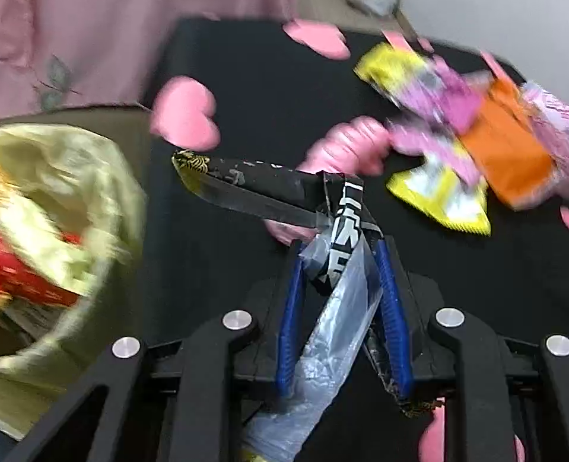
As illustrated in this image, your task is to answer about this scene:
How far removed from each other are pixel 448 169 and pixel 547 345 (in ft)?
0.729

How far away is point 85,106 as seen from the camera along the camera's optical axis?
546mm

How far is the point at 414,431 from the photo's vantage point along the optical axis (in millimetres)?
170

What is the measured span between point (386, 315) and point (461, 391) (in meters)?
0.032

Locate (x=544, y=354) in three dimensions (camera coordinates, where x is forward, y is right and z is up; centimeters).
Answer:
(6.0, 5.3, -2.9)

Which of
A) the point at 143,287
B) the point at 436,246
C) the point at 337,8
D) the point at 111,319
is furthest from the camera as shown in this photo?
the point at 337,8

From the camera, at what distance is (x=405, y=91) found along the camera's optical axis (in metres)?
0.300

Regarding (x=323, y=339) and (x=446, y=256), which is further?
(x=446, y=256)

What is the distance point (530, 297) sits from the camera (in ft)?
0.751

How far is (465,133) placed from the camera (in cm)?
28.4

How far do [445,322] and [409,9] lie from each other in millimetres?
1852

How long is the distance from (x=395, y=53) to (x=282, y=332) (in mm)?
332

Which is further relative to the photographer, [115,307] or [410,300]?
[115,307]

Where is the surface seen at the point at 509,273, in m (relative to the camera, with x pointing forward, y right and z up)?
(0.239, 0.168, -0.039)

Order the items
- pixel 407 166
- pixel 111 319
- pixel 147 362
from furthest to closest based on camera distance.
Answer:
pixel 407 166 → pixel 111 319 → pixel 147 362

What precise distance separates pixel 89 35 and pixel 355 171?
1.526 feet

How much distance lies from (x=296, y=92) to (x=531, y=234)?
0.249 meters

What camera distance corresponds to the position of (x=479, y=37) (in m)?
0.995

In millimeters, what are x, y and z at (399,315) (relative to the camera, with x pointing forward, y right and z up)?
(82, 26, -21)

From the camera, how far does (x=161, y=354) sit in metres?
0.082

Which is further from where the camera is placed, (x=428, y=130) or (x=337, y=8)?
(x=337, y=8)

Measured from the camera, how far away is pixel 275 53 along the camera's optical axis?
13.69 inches

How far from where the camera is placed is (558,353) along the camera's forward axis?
0.193 feet
